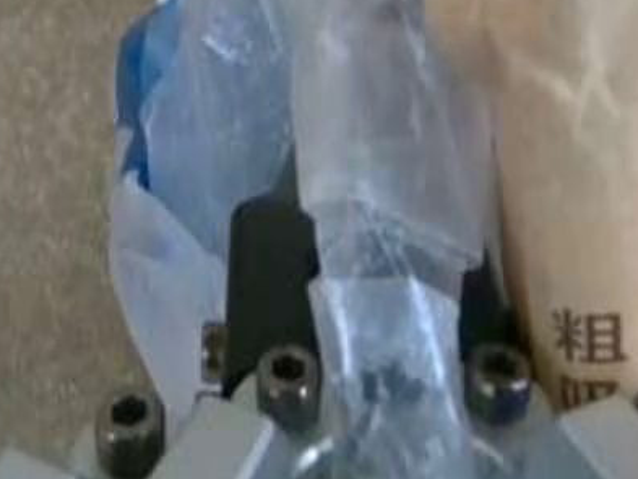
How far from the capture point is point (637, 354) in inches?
4.34

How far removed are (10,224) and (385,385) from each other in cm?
33.9

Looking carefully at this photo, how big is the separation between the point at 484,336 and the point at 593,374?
0.015 metres

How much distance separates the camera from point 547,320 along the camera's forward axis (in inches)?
4.45

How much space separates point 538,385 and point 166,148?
0.281 ft

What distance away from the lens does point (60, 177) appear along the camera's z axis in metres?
0.415

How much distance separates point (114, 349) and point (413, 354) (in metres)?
0.325

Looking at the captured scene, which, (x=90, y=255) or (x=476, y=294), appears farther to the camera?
(x=90, y=255)

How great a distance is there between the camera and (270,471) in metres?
0.091

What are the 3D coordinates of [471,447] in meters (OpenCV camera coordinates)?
(0.019, 0.020, 0.103)

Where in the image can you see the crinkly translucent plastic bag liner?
[367, 135]

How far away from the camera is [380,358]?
4.14 inches

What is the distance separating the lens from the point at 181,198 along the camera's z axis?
163mm

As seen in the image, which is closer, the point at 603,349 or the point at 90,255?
the point at 603,349

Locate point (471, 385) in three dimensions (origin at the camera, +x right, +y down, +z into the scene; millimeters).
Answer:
(20, 14, 106)

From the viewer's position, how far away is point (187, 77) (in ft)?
0.519

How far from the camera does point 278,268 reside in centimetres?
11.8
